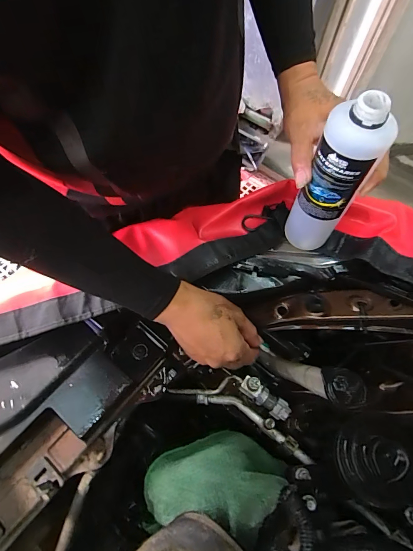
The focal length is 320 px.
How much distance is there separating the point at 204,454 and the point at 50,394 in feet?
0.74

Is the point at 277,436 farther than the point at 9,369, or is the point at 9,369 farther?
the point at 277,436

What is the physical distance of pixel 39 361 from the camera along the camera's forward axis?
0.42 metres

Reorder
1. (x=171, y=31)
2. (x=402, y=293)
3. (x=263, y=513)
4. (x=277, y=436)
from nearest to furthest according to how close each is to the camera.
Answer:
1. (x=171, y=31)
2. (x=263, y=513)
3. (x=402, y=293)
4. (x=277, y=436)

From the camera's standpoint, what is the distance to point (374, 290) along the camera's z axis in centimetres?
41.8

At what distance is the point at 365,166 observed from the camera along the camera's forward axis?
0.30 meters

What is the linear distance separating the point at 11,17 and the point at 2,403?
40.2 cm

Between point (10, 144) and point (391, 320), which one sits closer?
point (10, 144)

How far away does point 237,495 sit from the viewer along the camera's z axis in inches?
14.71

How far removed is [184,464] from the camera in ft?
1.48

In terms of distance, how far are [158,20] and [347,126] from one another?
0.17 m

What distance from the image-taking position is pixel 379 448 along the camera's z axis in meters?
0.40

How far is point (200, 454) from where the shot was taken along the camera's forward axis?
461mm

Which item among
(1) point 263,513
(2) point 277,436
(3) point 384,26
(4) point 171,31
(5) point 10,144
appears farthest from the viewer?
(3) point 384,26

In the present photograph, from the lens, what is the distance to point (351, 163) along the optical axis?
11.46 inches

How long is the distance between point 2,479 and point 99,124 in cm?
43.2

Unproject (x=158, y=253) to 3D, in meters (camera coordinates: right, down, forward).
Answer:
(-0.067, -0.031, 0.447)

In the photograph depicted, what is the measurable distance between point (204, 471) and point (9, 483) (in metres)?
0.24

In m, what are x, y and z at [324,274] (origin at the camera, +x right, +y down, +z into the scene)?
(0.157, -0.001, 0.429)

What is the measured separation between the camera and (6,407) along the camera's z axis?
0.40 metres

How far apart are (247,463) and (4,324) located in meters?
0.36

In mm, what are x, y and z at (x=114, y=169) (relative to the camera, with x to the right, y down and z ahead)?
(-94, -108, 326)

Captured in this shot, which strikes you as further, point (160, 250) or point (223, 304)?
point (160, 250)
